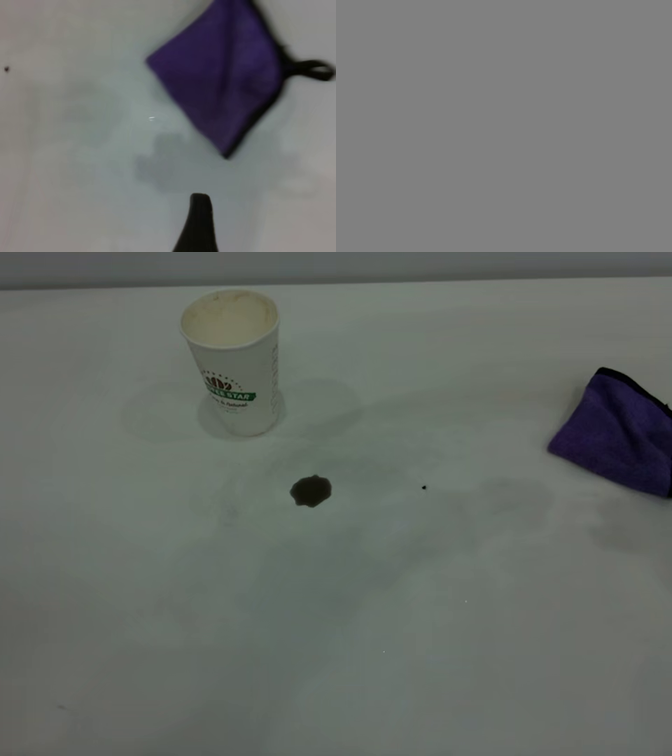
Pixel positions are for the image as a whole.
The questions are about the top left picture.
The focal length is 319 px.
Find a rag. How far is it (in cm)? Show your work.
Position in the image: (225, 73)
Edge pixels: (184, 111), (273, 38)
Span in the image = √((273 − 184)² + (111 − 38)²) = 115 px
Actual span ≈ 11.2 cm
Distance = focal length × actual span / span in the image = 319 × 11.2 / 115 = 31.1 cm
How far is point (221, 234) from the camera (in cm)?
31.8
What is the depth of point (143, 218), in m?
0.313
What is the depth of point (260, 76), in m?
0.310
